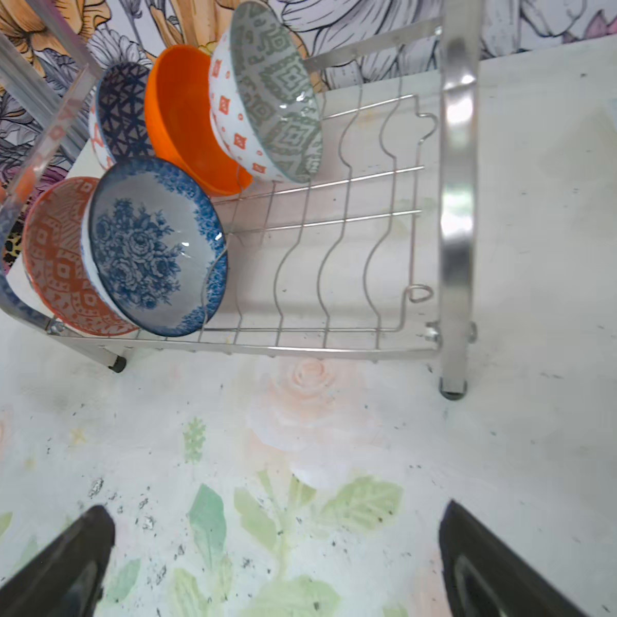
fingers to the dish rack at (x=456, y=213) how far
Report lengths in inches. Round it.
4 inches from the fingertips.

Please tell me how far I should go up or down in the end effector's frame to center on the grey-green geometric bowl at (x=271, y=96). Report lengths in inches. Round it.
You'd move 5 inches up.

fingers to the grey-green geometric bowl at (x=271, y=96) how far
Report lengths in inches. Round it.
13 inches from the fingertips.

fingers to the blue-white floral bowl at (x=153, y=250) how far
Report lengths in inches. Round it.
10 inches from the fingertips.

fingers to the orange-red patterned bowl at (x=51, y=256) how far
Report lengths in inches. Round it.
11 inches from the fingertips.

